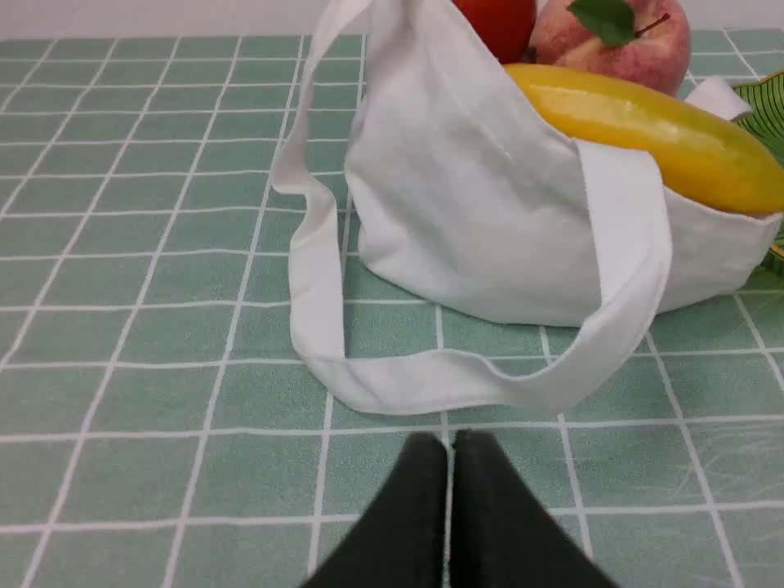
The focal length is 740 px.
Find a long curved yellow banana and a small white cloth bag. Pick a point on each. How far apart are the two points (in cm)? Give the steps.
Long curved yellow banana: at (720, 168), depth ≈ 27.2 cm
Small white cloth bag: at (527, 225), depth ≈ 28.5 cm
Offset in the image plane ≈ 7.2 cm
Depth offset = 28.5 − 27.2 = 1.3 cm
Total distance = √(offset in the image plane² + depth offset²) = √(7.2² + 1.3²) = 7.3 cm
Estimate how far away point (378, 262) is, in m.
0.35
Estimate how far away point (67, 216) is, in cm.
39.7
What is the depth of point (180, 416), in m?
0.29
